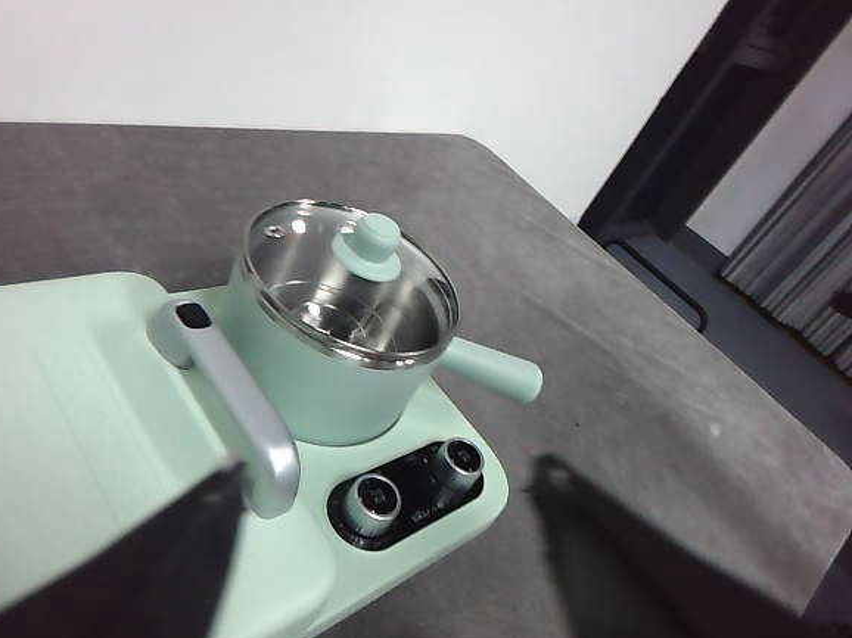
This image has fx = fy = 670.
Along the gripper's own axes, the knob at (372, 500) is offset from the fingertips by 1.3 cm left, 17.6 cm down and 23.7 cm forward.
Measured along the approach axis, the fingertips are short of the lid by 31.3 cm.
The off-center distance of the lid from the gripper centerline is 4.0 cm left.
